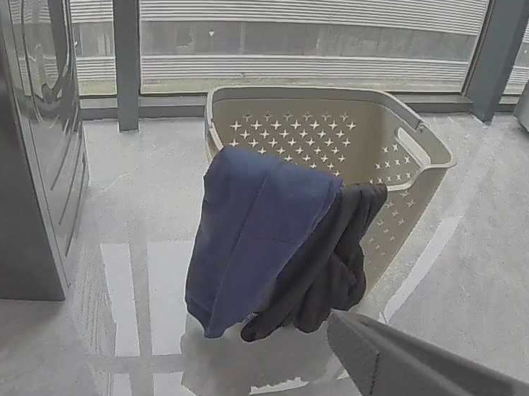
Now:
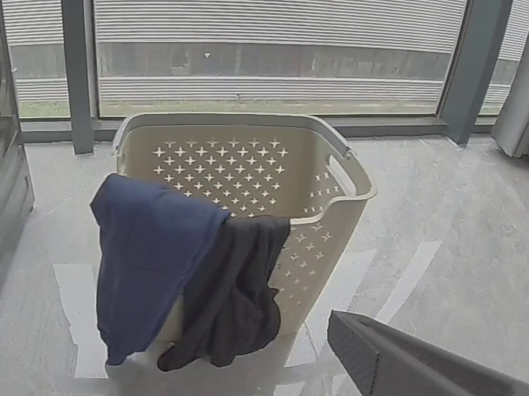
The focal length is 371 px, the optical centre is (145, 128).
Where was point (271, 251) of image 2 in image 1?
[368, 217]
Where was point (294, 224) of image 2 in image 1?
[389, 191]
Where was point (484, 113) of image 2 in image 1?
[507, 93]
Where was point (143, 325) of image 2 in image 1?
[252, 294]
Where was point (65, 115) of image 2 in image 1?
[105, 93]
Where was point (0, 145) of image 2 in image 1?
[67, 121]
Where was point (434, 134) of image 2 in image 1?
[461, 112]
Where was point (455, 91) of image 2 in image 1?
[481, 71]
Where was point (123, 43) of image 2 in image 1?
[166, 19]
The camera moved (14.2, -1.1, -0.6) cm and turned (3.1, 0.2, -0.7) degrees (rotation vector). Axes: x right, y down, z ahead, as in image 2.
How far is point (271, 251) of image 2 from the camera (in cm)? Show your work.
Same point in image 1: (368, 217)
Lens distortion: too large to triangulate
Depth: about 46.2 cm
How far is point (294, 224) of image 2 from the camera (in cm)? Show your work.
Same point in image 1: (389, 191)
Lens distortion: too large to triangulate
Depth: about 46.1 cm
